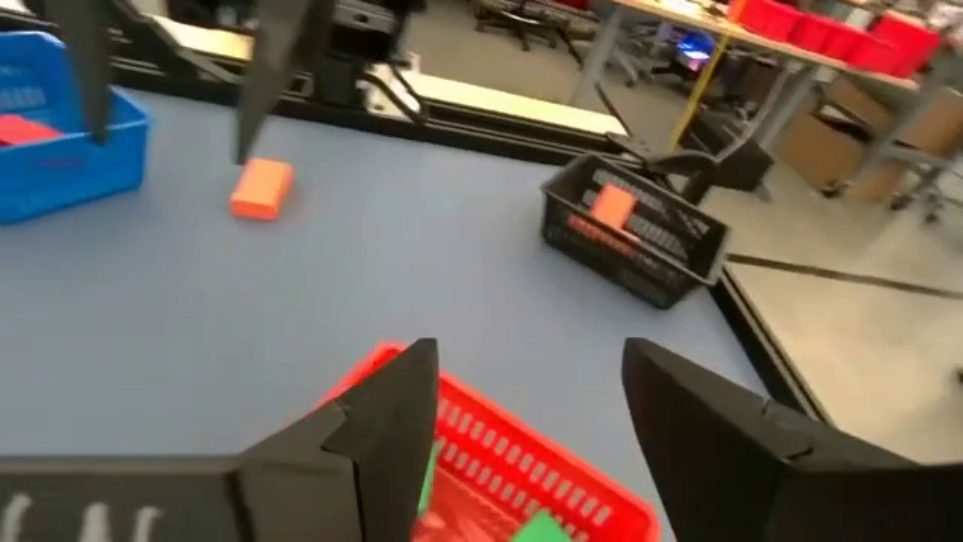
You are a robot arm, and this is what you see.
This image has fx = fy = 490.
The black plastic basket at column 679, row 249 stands 2.0 inches high.
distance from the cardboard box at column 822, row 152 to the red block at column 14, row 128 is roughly 144.3 inches
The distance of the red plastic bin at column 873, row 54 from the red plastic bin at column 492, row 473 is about 112.5 inches.
